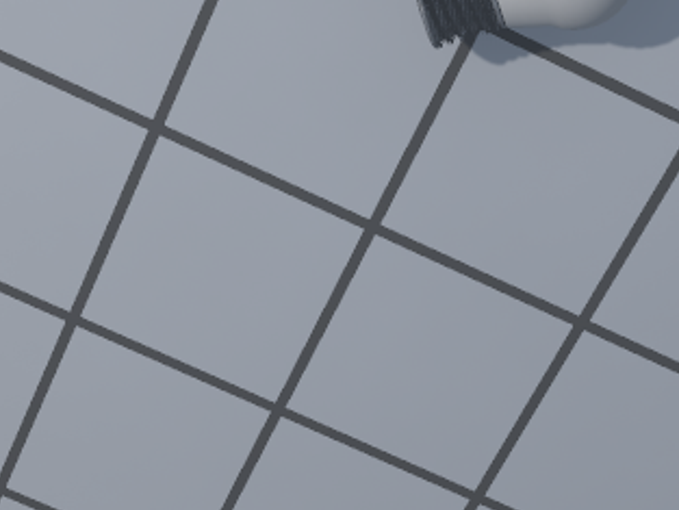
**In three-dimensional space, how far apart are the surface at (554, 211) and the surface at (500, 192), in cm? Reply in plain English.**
The surface at (554, 211) and the surface at (500, 192) are 1.4cm apart.

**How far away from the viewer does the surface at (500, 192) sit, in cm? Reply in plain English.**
The depth of the surface at (500, 192) is 30.4cm.

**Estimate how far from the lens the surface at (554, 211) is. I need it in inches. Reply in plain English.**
From the viewpoint of this photo, the surface at (554, 211) is 12.0in away.

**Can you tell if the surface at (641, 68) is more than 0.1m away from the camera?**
yes

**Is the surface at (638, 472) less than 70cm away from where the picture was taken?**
yes

